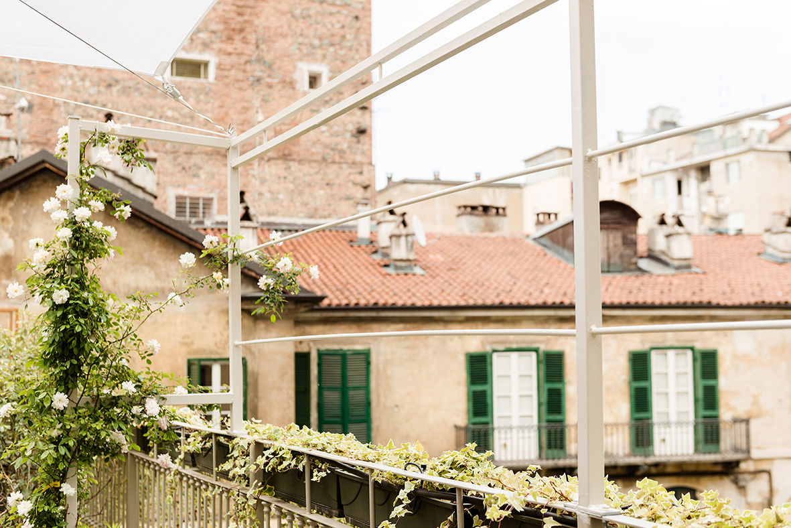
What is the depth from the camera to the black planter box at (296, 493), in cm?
248.6
